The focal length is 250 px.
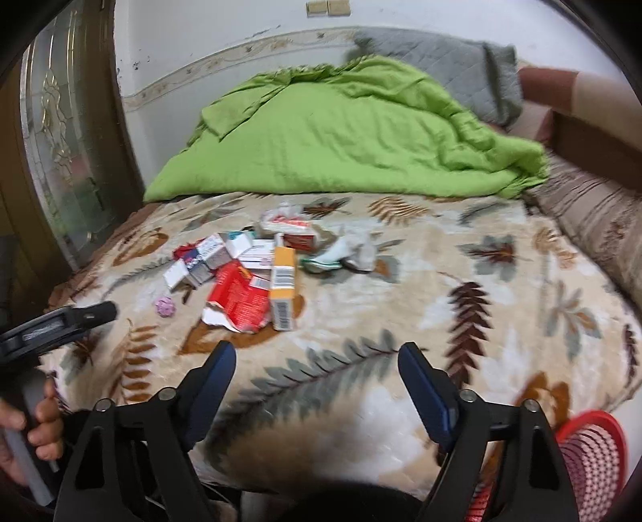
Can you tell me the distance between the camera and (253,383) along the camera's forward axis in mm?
217

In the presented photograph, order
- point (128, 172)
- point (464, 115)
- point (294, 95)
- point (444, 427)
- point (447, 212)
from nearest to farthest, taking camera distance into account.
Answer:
point (444, 427)
point (447, 212)
point (464, 115)
point (294, 95)
point (128, 172)

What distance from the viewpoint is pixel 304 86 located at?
0.644 meters

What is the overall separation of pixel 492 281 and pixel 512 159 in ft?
1.491

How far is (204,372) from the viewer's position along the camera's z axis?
0.276 ft

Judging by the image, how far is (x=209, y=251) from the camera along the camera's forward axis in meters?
0.332

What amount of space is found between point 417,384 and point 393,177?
56.0cm

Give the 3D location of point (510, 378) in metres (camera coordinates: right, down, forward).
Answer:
(0.196, 0.102, 0.176)

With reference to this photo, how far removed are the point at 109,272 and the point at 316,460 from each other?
21.71 inches

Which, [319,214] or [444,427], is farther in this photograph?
[319,214]

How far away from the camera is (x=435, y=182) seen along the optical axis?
1.719 ft

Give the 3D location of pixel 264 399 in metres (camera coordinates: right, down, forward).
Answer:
(-0.048, 0.113, 0.205)

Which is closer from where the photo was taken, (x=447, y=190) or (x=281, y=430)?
(x=281, y=430)

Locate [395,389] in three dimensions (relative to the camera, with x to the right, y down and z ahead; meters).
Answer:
(0.072, 0.102, 0.199)

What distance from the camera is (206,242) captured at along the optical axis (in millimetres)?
342

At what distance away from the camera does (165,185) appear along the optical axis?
64.6 centimetres

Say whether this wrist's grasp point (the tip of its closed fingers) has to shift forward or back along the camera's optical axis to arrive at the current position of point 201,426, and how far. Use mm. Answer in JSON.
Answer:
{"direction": "back", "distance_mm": 59}

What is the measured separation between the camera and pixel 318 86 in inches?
26.29

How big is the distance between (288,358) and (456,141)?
72.4cm

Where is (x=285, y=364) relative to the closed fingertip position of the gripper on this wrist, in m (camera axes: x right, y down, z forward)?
(-0.032, 0.049, 0.102)

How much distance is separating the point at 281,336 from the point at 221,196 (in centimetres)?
49.5

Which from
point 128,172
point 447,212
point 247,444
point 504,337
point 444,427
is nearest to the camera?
point 444,427

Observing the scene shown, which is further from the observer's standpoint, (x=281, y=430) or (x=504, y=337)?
(x=504, y=337)

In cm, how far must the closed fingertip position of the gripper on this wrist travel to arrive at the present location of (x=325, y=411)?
10.4

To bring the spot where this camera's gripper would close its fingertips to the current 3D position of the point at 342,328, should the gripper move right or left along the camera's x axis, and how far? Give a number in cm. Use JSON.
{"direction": "right", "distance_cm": 2.7}

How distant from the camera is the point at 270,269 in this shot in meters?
0.351

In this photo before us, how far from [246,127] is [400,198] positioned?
48.3 cm
